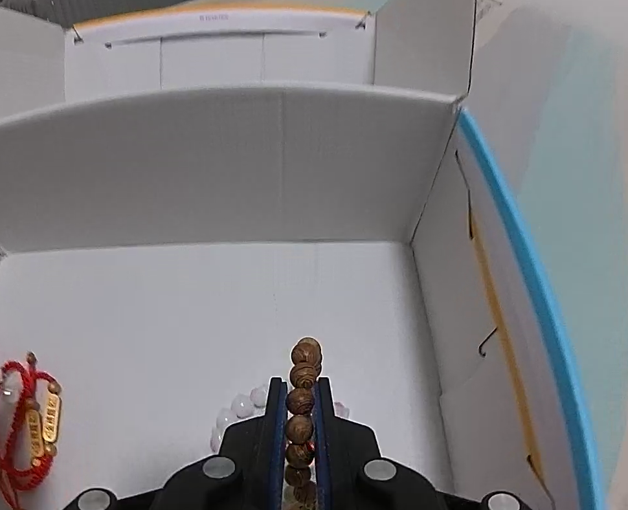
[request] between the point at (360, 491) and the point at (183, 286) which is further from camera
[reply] the point at (183, 286)
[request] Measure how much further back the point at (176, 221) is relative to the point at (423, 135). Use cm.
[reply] 4.3 cm
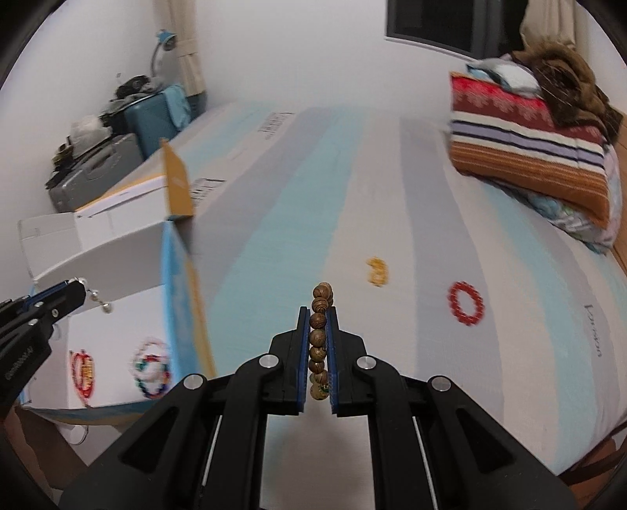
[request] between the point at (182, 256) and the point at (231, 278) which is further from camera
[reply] the point at (231, 278)
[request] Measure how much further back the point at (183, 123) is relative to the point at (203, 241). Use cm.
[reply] 55.2 cm
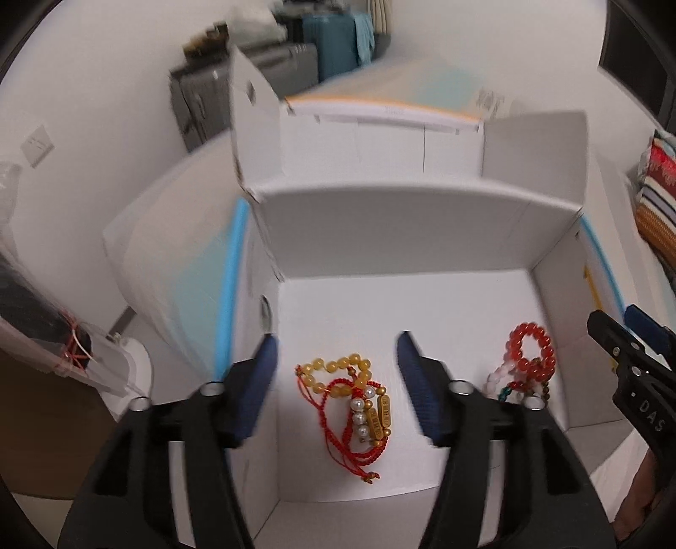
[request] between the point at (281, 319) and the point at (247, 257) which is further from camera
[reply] the point at (281, 319)
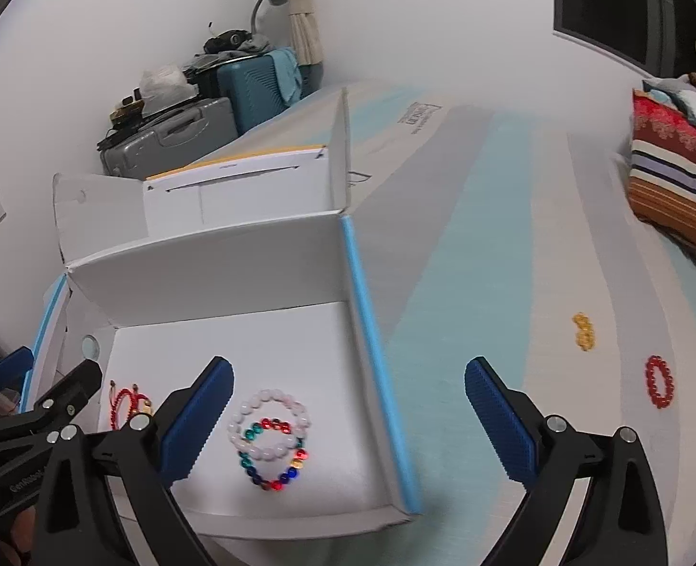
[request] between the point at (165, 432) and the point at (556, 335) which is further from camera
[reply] the point at (556, 335)
